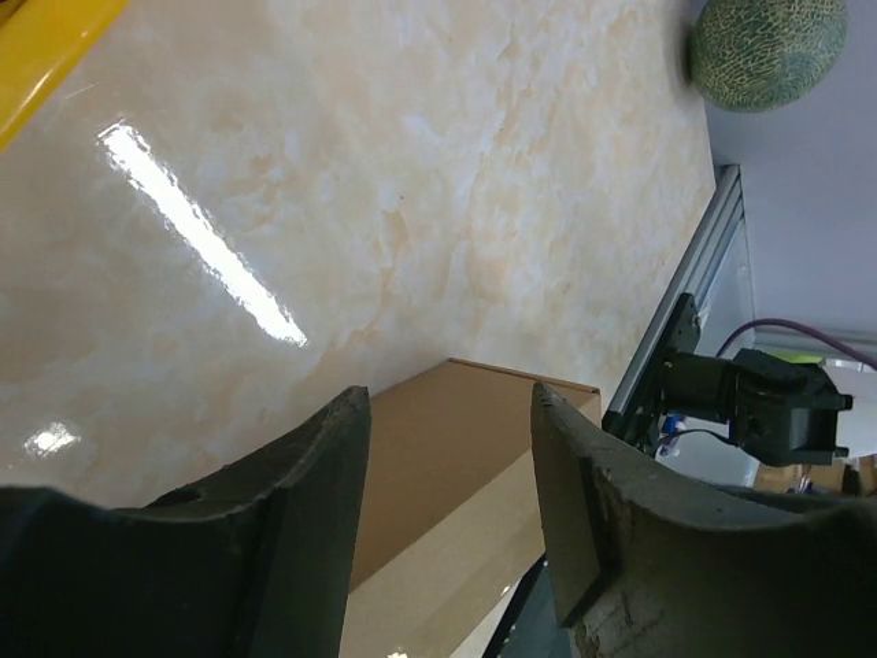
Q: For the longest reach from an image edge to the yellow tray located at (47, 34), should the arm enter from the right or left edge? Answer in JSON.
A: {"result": "right"}
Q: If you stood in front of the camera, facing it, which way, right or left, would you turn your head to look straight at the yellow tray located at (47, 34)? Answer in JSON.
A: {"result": "right"}
